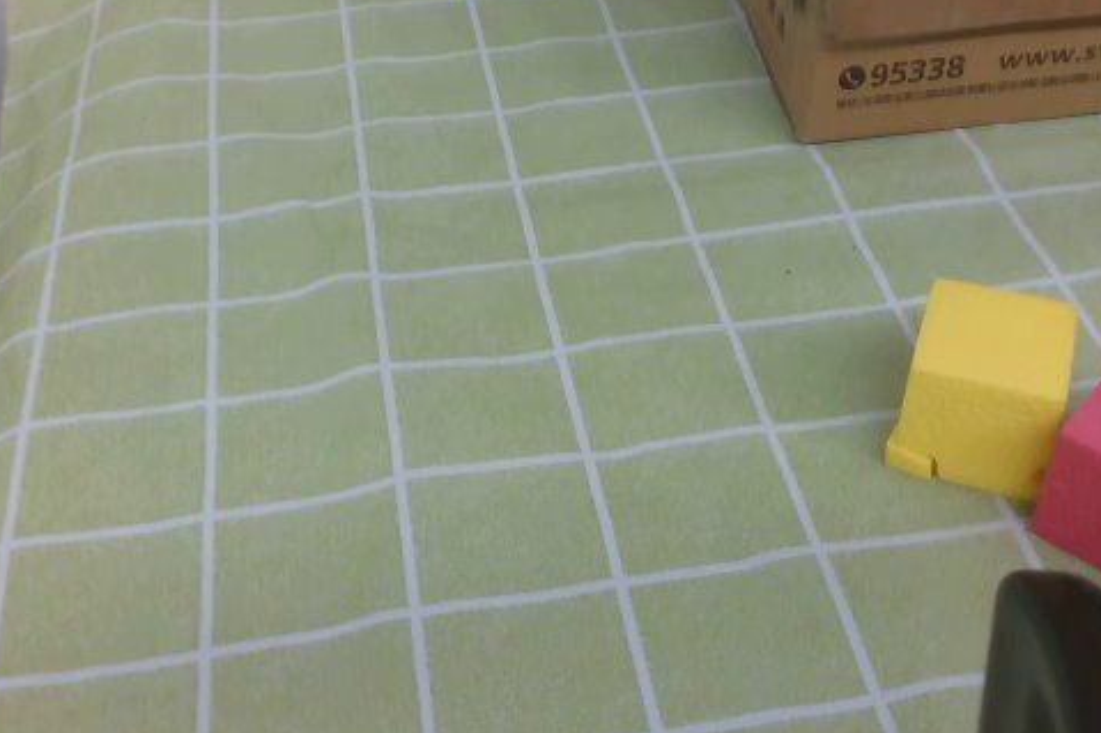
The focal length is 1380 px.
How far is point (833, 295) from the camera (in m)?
0.418
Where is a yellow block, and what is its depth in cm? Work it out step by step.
Pixel: (996, 348)
Endpoints: (962, 483), (1010, 292)
Span in the image = sqrt((1010 - 962)^2 + (483 - 292)^2) = 197 px
True span: about 5.1 cm
Distance from the camera = focal length * true span / span in the image = 1380 * 5.1 / 197 = 35.7 cm
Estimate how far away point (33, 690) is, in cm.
32.5
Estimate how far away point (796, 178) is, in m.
0.462
